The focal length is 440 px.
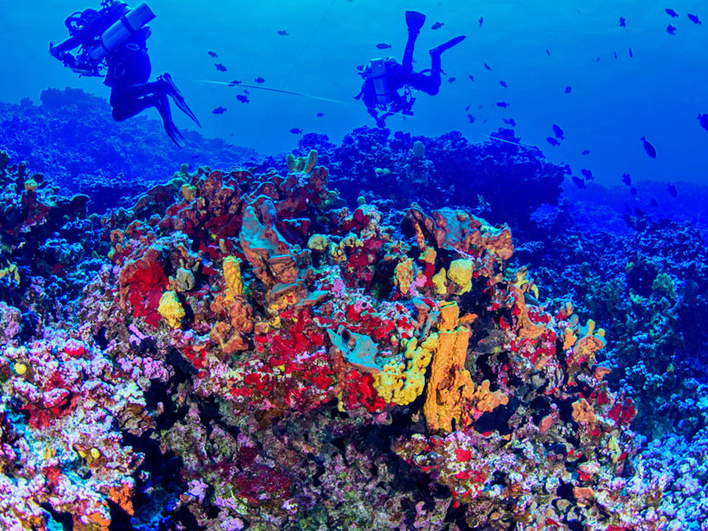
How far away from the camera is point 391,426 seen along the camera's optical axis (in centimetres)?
312

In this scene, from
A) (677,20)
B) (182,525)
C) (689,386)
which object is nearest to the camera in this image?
(182,525)

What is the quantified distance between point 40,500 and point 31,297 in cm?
268

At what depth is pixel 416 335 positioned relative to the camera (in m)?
3.20

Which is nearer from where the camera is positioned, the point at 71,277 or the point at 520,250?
the point at 71,277

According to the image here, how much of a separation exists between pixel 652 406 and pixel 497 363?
11.9 feet

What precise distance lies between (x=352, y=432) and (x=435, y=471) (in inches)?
23.4

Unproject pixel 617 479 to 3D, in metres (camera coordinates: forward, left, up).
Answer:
(3.30, -1.91, -1.56)

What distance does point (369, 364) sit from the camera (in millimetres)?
2889

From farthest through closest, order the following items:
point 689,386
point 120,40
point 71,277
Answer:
point 120,40, point 689,386, point 71,277

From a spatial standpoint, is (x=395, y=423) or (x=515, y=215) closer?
(x=395, y=423)

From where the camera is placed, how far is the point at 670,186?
1315 centimetres

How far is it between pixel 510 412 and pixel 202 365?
236 centimetres

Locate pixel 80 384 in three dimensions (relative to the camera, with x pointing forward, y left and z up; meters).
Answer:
(2.83, 1.78, -0.78)

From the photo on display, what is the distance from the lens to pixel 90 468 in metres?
2.58

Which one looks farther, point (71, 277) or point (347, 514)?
point (71, 277)

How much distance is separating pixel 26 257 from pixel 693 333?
984cm

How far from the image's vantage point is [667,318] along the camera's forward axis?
6743 mm

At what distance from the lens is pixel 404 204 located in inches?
371

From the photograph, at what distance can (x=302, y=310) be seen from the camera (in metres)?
3.13

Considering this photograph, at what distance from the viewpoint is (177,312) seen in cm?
318

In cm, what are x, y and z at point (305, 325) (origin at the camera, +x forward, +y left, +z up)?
(312, 35, -42)

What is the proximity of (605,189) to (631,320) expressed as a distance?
97.1 ft
